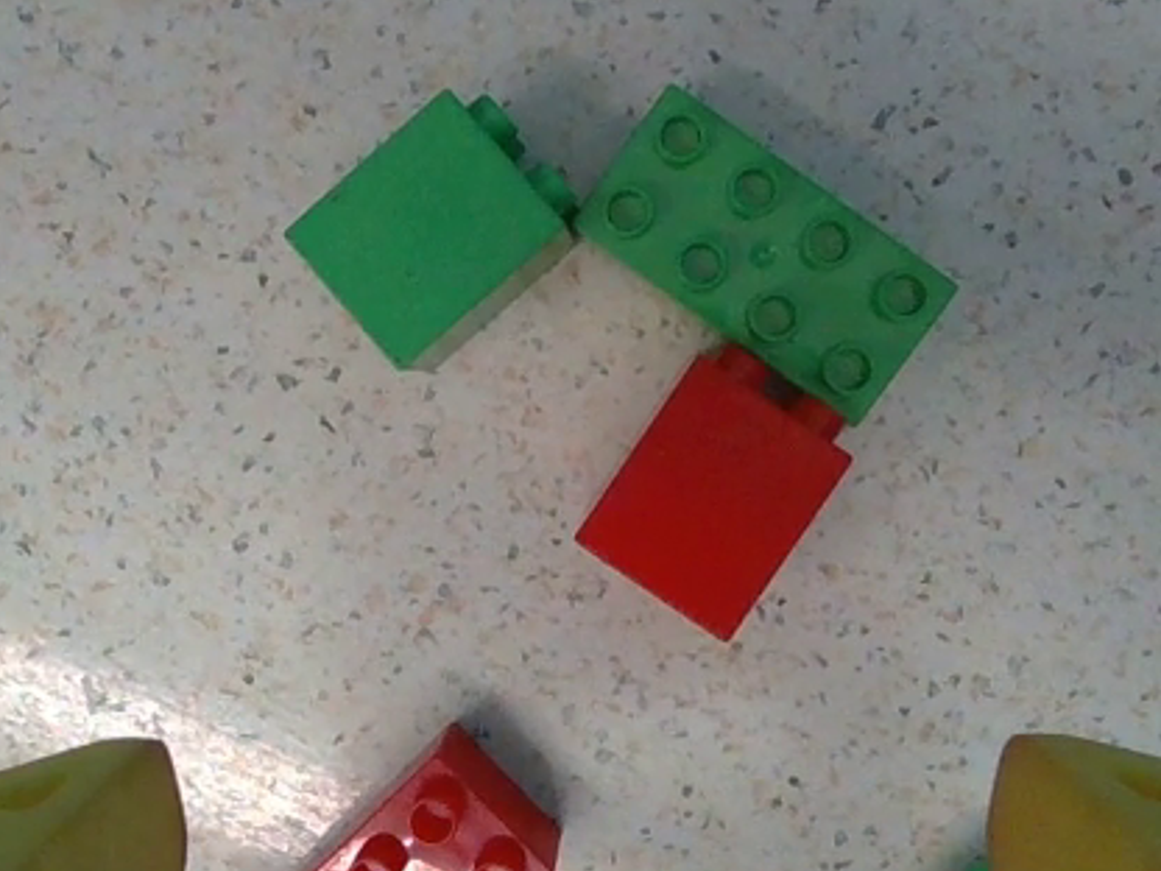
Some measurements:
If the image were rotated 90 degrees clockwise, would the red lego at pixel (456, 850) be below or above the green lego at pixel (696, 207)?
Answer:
above
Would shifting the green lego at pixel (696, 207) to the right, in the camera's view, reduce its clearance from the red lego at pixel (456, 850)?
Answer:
no
